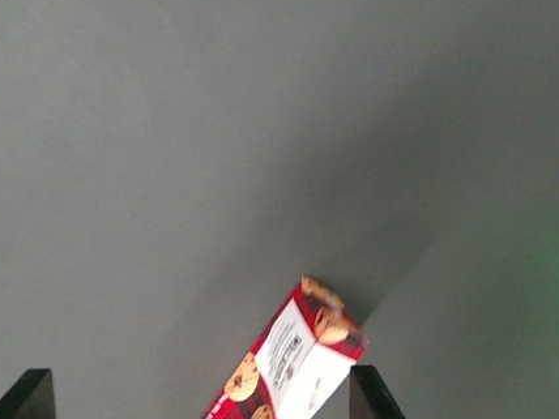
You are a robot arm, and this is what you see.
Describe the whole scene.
A red package printed with pictures of cookies lies at an angle on a plain grey surface, partly cut off by the bottom edge of the photo. It has a white label with dark print, and a soft shadow stretches away from it. Two dark gripper fingers show at the bottom of the view.
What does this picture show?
It shows a red package with cookie pictures and a white label on a grey surface, with two dark gripper fingers at the bottom edge.
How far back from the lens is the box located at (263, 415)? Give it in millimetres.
About 409 millimetres.
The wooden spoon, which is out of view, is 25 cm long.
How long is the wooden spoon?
25 cm
